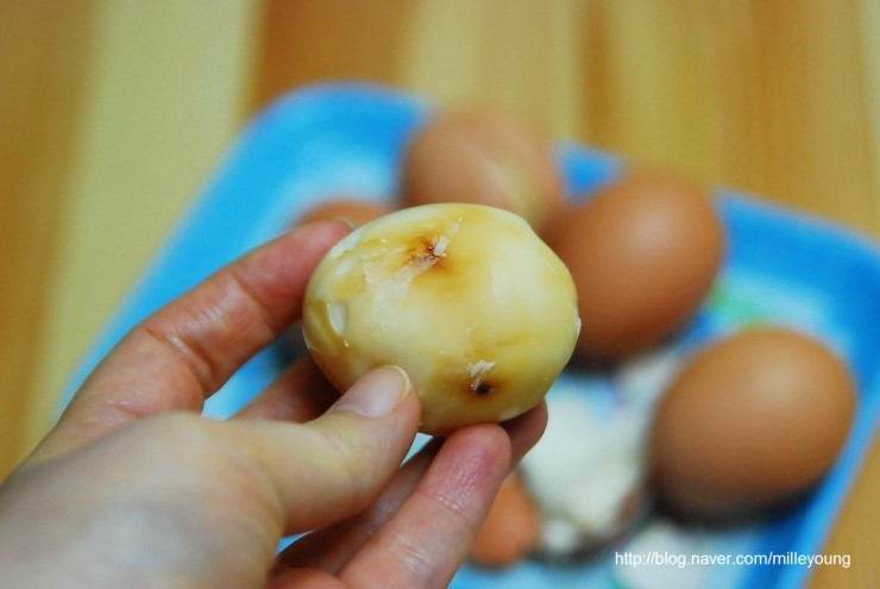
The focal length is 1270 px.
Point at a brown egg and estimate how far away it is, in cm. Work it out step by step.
Location: (750, 425)
Endpoints: (658, 494), (838, 358)
Size in pixels = √((838 - 658)² + (494 - 358)²) = 226 px
Actual size ≈ 5.5 cm
Distance = focal length · actual size / size in pixels = 1270 · 5.5 / 226 = 30.9 cm
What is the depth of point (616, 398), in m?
0.35
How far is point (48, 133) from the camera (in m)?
0.41
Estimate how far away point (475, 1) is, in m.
0.44
